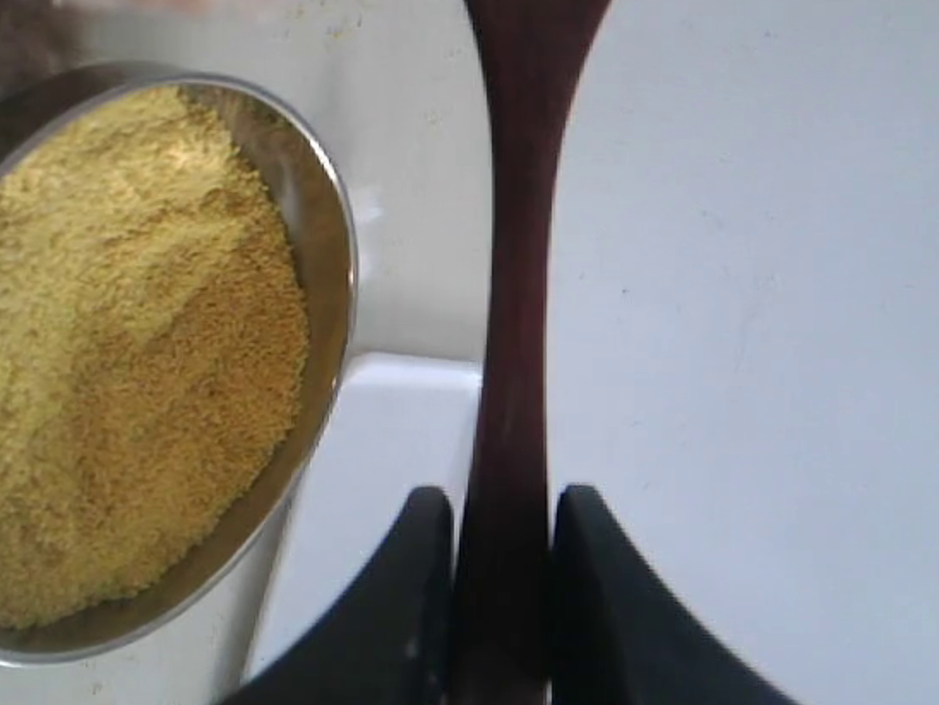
Shift the hand to face the metal bowl at (2, 131): how much over and up or down (cm)? Answer in JSON. Use signs: + is left and up.
Answer:
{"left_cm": 9.1, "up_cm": 5.0}
how far in front of the tool tip is the metal bowl at (2, 131), along the approach
[cm] Answer in JSON.
Answer:
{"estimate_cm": 5.8}
